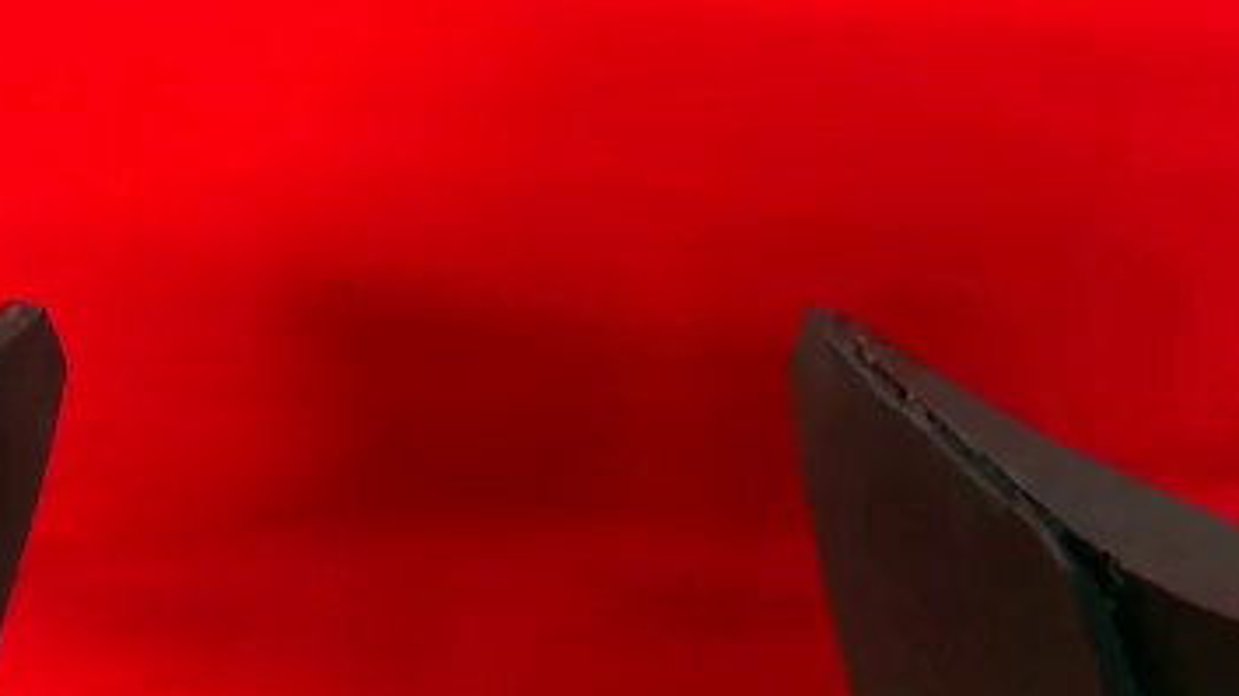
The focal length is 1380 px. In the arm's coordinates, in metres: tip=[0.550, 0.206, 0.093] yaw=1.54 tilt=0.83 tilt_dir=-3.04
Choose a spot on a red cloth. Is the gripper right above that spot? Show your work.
Red cloth: pixel (428, 169)
Going straight down, the gripper lands at: (500, 266)
Error right in the image ~ -0.011 m
Error up in the image ~ 0.015 m
Image right, in the arm's axes = (cos(yaw), sin(yaw)) = (cos(1.54), sin(1.54)) = (0.031, 1.000)
Image up, in the arm's axes = (-sin(yaw), cos(yaw)) = (-1.000, 0.031)
Move = error right * image right + error up * image up = -0.011 * (0.031, 1.000) + 0.015 * (-1.000, 0.031) = (-0.015, -0.011) m
Target = tip + move = (0.550, 0.206) + (-0.015, -0.011) = (0.535, 0.195) m
Distance to move = sqrt((-0.015)**2 + (-0.011)**2) = 0.019 m
Lined up (within 0.02 m)? 0.019 < 0.02, so yes
